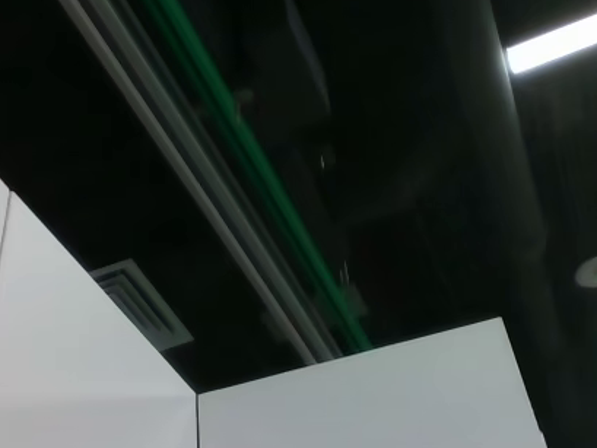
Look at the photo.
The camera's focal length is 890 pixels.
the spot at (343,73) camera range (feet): 9
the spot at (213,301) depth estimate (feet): 11
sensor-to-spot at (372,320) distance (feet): 12
